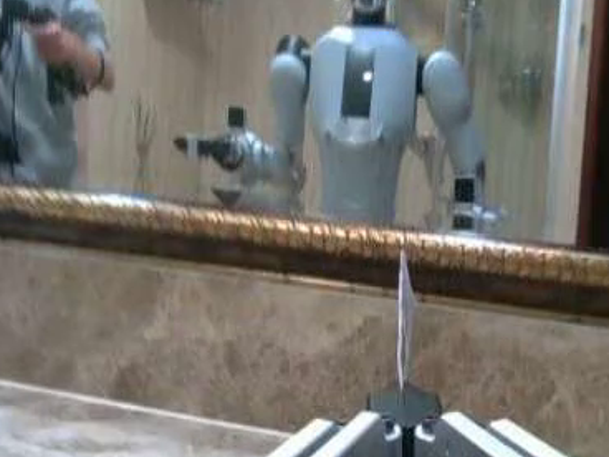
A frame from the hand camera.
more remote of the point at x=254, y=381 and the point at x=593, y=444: The point at x=254, y=381
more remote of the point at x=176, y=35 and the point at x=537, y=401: The point at x=176, y=35
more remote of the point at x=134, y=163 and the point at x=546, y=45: The point at x=134, y=163
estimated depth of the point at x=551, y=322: 50.7 cm
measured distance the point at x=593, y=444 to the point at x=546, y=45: 194.9 cm
